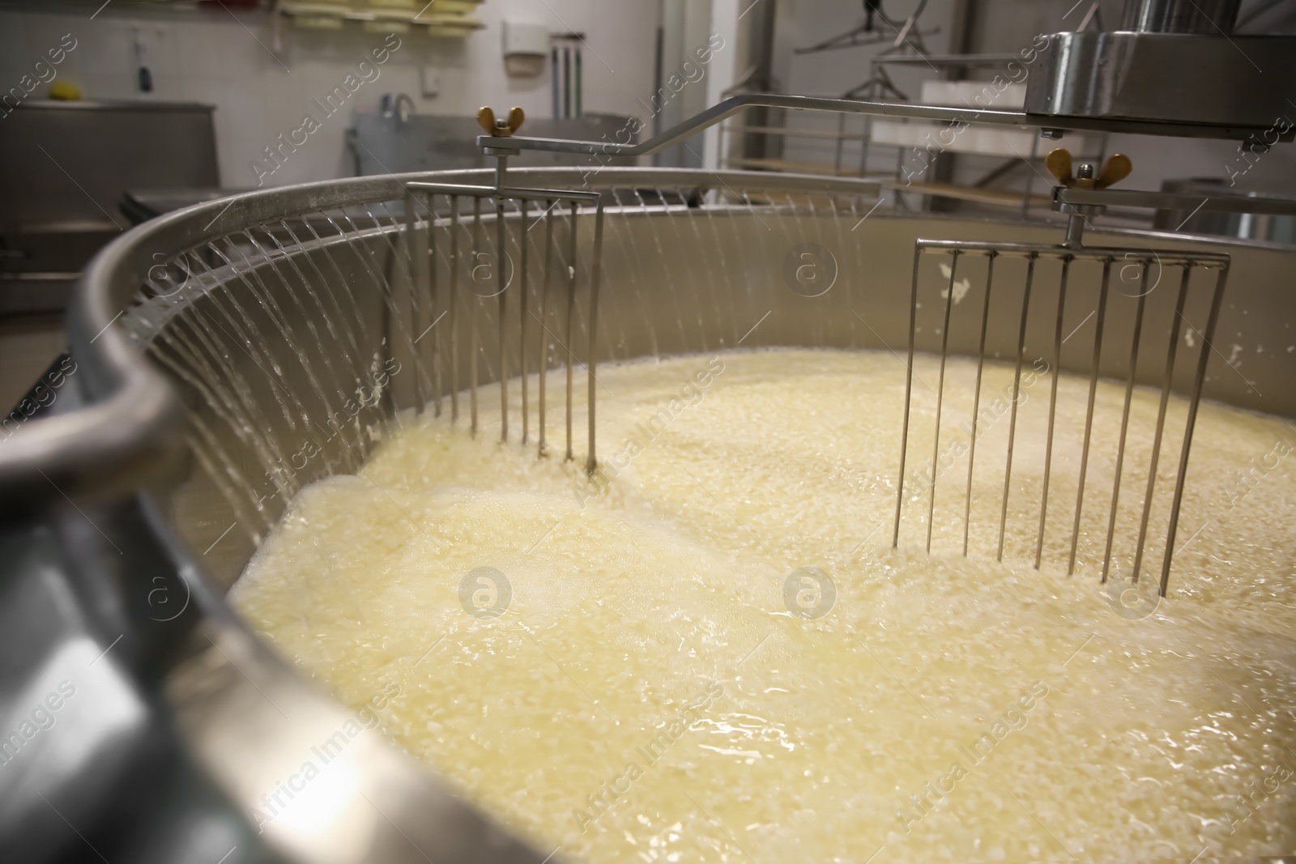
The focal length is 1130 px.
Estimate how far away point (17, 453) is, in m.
0.354
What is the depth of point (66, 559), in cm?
41.1
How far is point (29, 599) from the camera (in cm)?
41.4
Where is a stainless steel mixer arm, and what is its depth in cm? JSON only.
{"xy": [846, 106], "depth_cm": 88.5}
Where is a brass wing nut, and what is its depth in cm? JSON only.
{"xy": [1086, 171], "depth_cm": 78.6}
